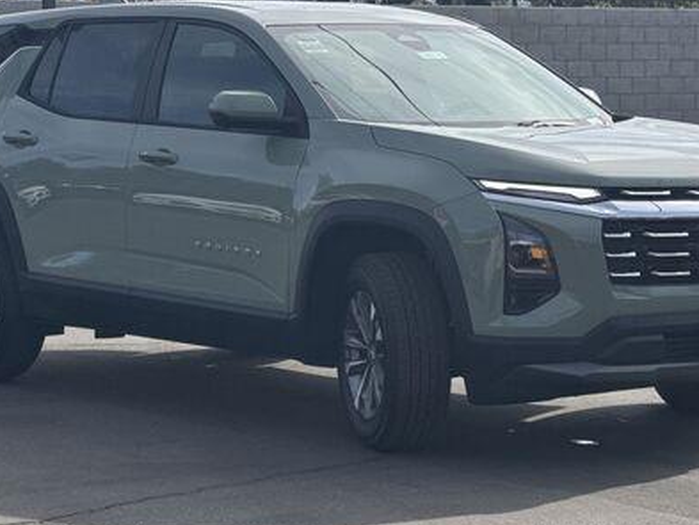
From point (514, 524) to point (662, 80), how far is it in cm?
2344

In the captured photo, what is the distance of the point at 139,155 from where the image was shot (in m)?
9.80

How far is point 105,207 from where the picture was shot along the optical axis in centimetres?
1000

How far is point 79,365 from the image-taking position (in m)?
11.5

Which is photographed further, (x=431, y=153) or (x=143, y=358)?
(x=143, y=358)

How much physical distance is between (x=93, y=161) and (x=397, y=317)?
85.9 inches

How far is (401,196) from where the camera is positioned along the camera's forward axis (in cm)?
857

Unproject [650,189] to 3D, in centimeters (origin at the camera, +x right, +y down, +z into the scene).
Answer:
(113, -27, 840)

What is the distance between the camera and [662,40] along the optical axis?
1199 inches

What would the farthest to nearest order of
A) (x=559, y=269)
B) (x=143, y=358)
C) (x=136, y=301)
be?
(x=143, y=358)
(x=136, y=301)
(x=559, y=269)

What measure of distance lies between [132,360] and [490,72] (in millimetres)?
2815

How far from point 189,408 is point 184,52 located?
1602mm

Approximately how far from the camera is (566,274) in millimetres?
8248

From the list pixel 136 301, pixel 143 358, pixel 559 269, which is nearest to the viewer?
pixel 559 269

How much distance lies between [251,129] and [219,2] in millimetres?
1015

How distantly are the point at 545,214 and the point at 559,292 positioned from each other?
295 millimetres

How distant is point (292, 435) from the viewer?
934 centimetres

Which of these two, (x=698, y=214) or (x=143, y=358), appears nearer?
(x=698, y=214)

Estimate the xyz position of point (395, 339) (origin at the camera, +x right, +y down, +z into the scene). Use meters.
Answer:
(0.18, 0.29, 8.47)

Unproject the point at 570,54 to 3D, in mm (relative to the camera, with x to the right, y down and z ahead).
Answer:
(2940, -2774, 29722)

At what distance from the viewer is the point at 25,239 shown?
10492mm

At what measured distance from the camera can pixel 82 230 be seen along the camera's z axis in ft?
33.3

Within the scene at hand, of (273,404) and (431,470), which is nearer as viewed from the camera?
(431,470)
